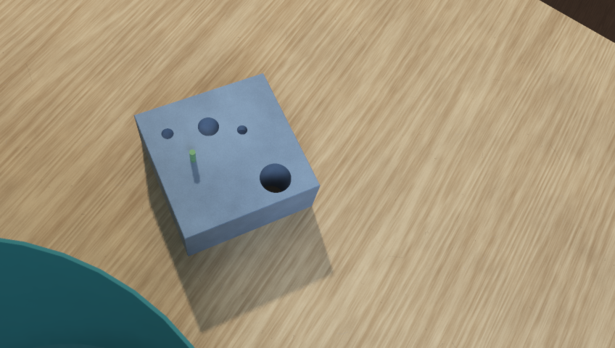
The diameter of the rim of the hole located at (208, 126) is 1.6 cm.
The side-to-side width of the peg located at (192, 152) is 0.4 cm.
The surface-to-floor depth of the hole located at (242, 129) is 0.7 cm.
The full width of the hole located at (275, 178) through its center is 2.4 cm.
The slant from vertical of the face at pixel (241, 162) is 90 deg.
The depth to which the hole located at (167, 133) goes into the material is 0.5 cm.
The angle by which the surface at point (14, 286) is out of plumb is 4 deg.
